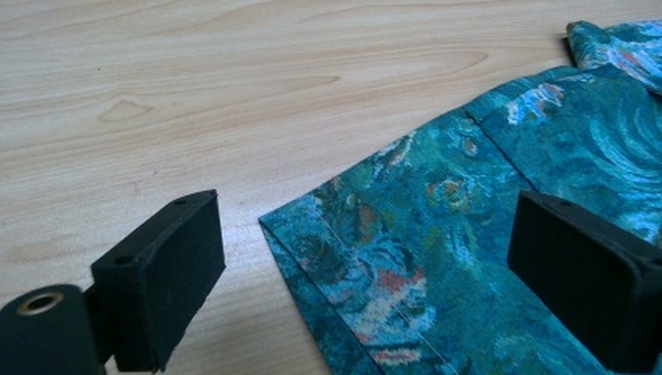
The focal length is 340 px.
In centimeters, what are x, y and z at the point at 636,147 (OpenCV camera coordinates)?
(16.7, -2.2, 18.5)

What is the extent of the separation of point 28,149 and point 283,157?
102mm

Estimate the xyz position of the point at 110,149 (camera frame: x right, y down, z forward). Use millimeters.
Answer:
(-93, -16, 141)

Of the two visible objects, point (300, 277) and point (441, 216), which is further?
point (441, 216)

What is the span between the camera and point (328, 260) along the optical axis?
13.1cm

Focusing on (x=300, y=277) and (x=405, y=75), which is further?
(x=405, y=75)

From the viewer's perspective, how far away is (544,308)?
127 millimetres

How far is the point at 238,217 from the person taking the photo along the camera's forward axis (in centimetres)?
13.5

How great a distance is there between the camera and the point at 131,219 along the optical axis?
0.422 ft

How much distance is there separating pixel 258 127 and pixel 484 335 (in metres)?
0.126

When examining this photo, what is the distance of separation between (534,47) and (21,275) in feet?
0.940

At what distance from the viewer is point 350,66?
185 millimetres

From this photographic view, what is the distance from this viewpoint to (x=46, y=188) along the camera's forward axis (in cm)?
12.9

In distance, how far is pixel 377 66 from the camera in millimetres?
189

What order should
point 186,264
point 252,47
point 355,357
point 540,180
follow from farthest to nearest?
point 252,47 > point 540,180 > point 355,357 > point 186,264

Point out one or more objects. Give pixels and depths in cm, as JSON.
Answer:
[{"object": "shirt", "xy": [469, 258], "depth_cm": 13.9}]

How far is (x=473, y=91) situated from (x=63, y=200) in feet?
0.662

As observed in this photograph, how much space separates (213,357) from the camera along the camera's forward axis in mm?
111
